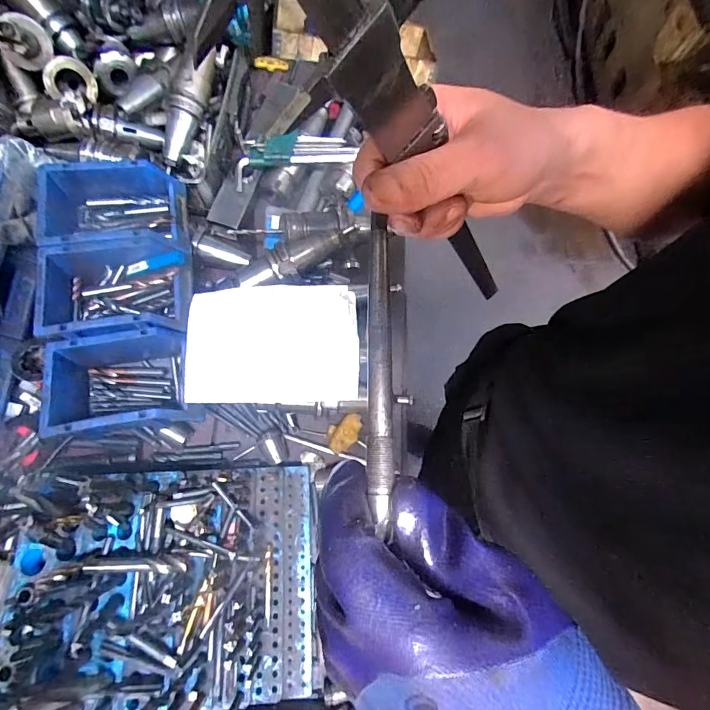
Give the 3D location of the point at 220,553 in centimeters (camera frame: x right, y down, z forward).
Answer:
(-13.9, 20.4, 42.8)

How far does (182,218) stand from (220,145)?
130 millimetres

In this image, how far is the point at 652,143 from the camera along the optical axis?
0.277m

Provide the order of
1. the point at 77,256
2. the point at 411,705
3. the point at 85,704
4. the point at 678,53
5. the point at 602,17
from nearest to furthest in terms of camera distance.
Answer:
the point at 411,705 → the point at 85,704 → the point at 77,256 → the point at 678,53 → the point at 602,17

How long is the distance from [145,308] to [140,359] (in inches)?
2.55

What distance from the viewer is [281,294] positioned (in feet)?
1.687

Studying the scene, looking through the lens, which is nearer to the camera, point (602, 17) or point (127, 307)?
point (127, 307)

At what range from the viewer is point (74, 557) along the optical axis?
428 millimetres

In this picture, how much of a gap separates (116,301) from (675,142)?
549mm

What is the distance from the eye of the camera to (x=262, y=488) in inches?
19.05

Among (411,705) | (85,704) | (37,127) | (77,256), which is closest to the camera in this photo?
(411,705)

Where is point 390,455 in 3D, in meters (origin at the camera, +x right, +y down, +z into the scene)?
(0.016, 0.045, 0.187)

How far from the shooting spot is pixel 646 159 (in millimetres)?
277

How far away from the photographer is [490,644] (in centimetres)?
14.0

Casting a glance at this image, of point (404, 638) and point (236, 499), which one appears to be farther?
point (236, 499)

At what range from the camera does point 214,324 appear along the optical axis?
19.77 inches

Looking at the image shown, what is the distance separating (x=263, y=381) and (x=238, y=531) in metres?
0.167

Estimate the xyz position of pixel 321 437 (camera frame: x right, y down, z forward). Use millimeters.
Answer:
(-43, 106, 529)

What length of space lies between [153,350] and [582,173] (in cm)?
47.2

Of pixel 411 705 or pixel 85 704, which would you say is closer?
pixel 411 705

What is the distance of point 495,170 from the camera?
202 mm

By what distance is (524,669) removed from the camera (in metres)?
0.136

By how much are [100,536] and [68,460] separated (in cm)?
11.6
